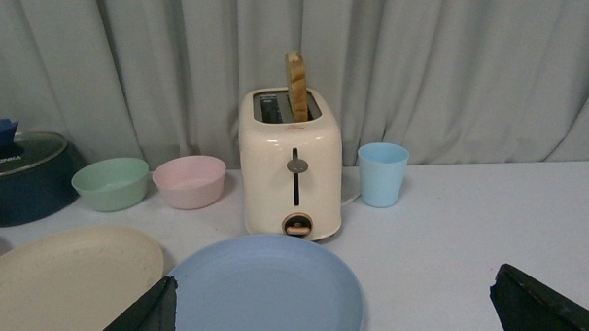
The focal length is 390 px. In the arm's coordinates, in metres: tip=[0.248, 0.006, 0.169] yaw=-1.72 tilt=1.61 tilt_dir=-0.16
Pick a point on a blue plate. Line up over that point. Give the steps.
Blue plate: pixel (257, 314)
Spot straight below the gripper: below the image
Error right in the image ~ -0.048 m
Error up in the image ~ 0.234 m
Image right, in the arm's axes = (cos(yaw), sin(yaw)) = (cos(-1.72), sin(-1.72)) = (-0.149, -0.989)
Image up, in the arm's axes = (-sin(yaw), cos(yaw)) = (0.989, -0.149)
Move = error right * image right + error up * image up = -0.048 * (-0.149, -0.989) + 0.234 * (0.989, -0.149) = (0.239, 0.013) m
Goal = tip + move = (0.248, 0.006) + (0.239, 0.013) = (0.487, 0.019) m
Length of the move = sqrt(0.239**2 + 0.013**2) = 0.239 m
Lined up already (within 0.02 m)? 0.239 >= 0.02, so no
